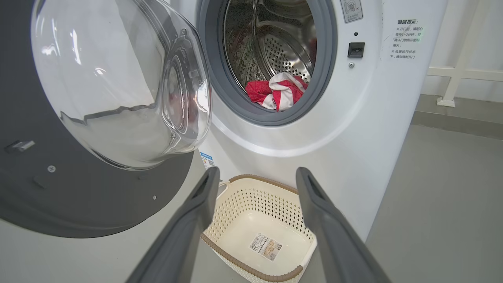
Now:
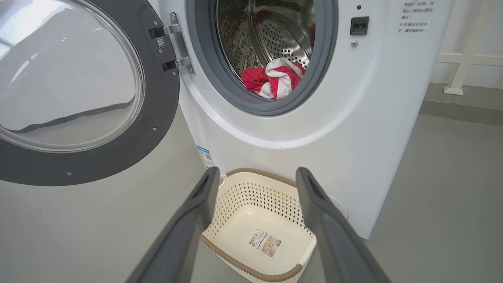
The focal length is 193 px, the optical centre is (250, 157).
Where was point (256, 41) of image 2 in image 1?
[258, 54]
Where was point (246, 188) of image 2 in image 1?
[248, 194]
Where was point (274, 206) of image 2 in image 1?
[275, 211]
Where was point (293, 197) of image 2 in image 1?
[294, 203]
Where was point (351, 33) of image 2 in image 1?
[348, 56]
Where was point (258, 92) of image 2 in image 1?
[261, 103]
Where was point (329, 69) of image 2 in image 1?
[328, 86]
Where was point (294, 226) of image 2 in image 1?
[294, 230]
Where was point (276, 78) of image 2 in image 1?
[279, 91]
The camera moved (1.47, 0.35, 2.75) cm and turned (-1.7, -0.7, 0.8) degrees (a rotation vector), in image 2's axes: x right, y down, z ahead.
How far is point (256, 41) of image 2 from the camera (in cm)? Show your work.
In image 1: (258, 54)
Lens distortion: small
Without the rotation = (258, 54) rotated by (1.7, 0.7, -0.8) degrees = (259, 46)
Parallax in y = 46 - 41 = 5 px, too small to triangulate
Depth ~ 72.2 cm
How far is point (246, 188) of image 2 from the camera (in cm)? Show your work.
In image 1: (248, 194)
Lens distortion: small
Without the rotation = (248, 194) rotated by (1.7, 0.7, -0.8) degrees = (251, 188)
Parallax in x = 251 - 246 = 5 px, too small to triangulate
Depth ~ 58.6 cm
